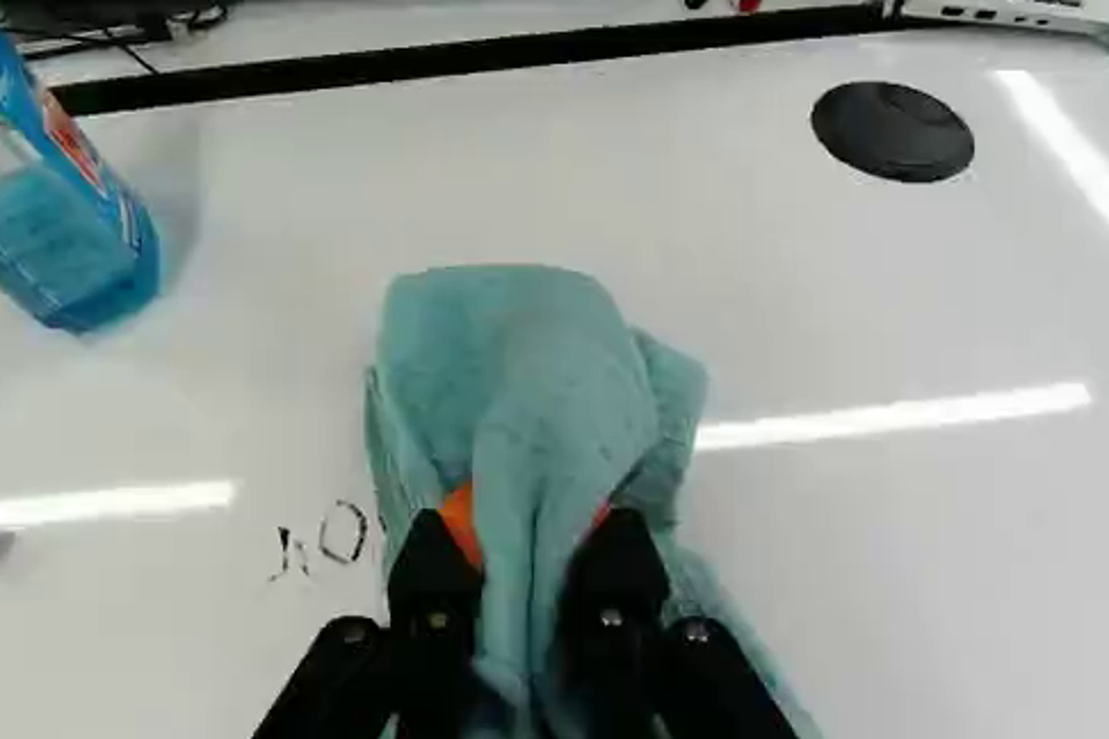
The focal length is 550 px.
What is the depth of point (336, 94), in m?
0.341
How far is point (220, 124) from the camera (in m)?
0.329
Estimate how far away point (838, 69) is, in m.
0.345
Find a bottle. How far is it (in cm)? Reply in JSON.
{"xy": [14, 181], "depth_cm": 20.1}
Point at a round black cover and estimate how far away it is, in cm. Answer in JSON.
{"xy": [893, 131], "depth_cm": 31.3}
